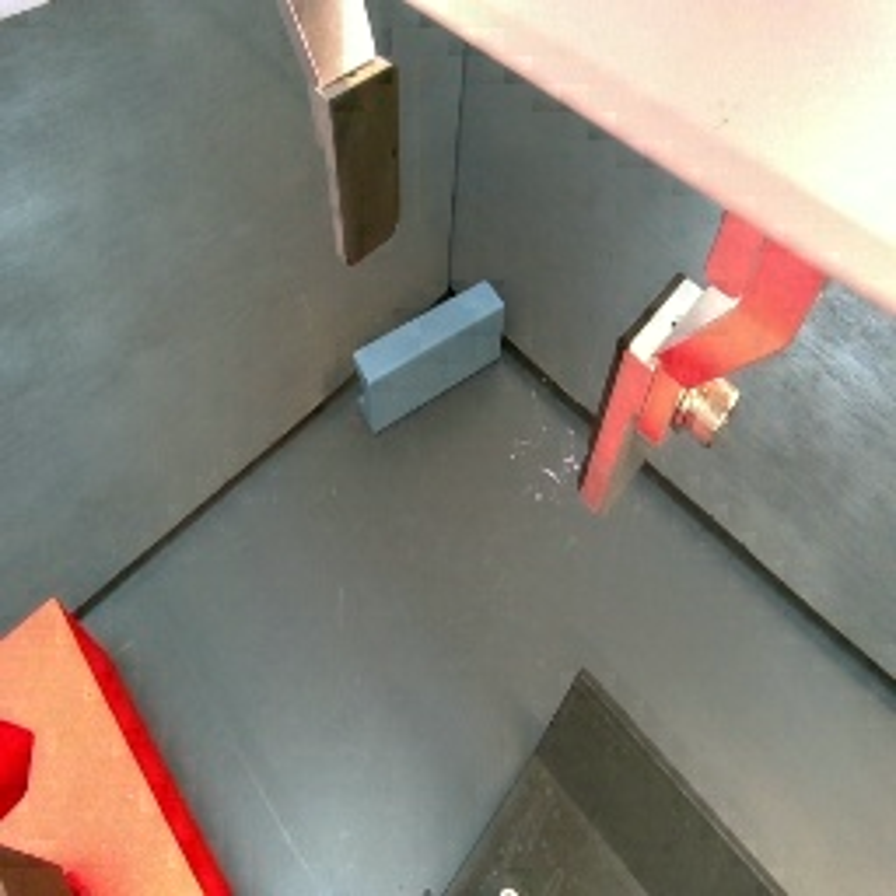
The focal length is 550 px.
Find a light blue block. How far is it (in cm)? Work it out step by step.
Position in the image: (407, 369)
Edges: (363, 393), (503, 313)
Span in pixels = √((503 − 363)² + (393 − 313)²) = 161 px
Physical span ≈ 10.1 cm
Distance = focal length × physical span / span in pixels = 550 × 10.1 / 161 = 34.5 cm
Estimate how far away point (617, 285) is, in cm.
34.6
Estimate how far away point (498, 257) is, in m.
0.39
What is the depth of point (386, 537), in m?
0.32
